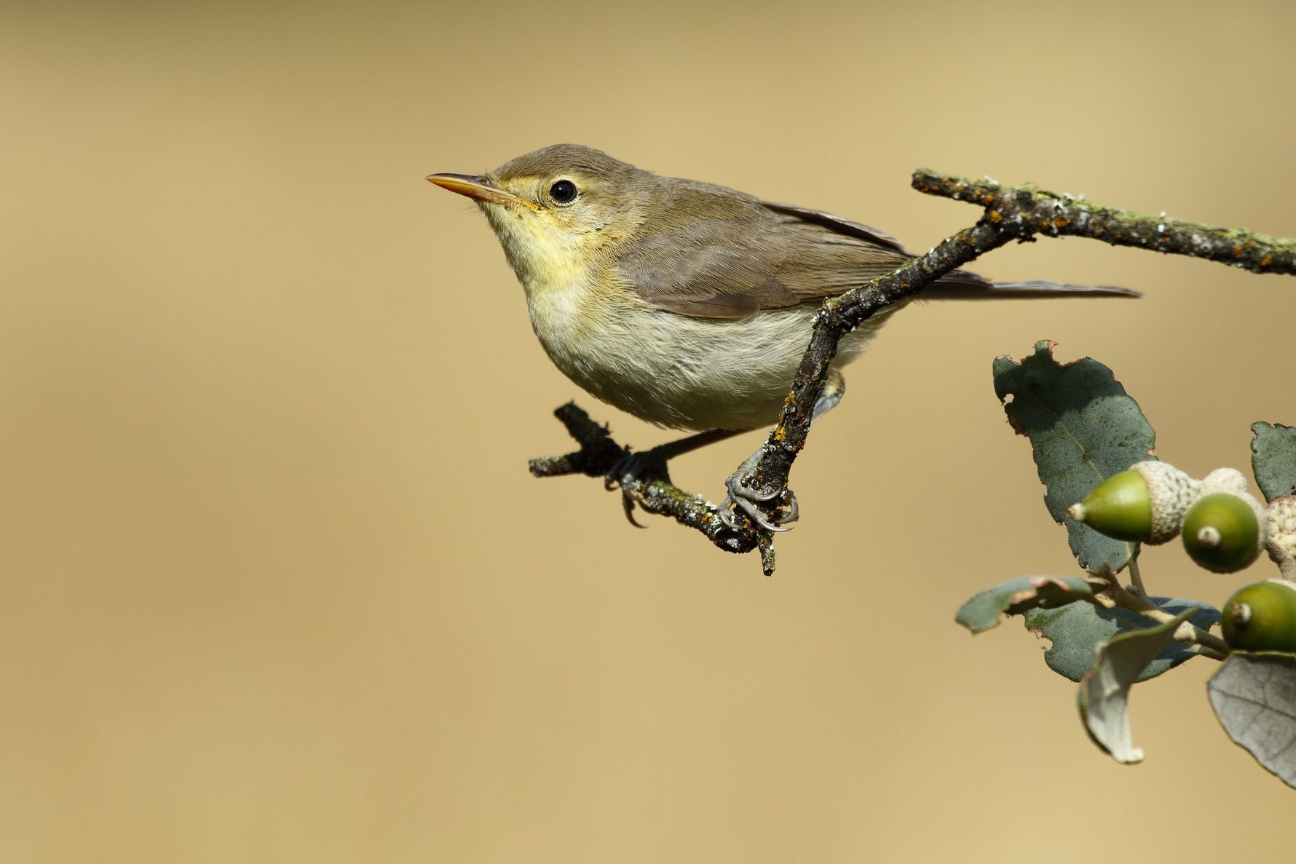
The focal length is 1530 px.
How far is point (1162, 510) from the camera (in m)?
0.25
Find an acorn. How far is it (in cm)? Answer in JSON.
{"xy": [1139, 503], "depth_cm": 25.3}
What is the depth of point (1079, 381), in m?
0.29
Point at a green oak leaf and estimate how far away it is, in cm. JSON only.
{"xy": [1075, 437], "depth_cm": 29.1}
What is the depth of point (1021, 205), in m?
0.27
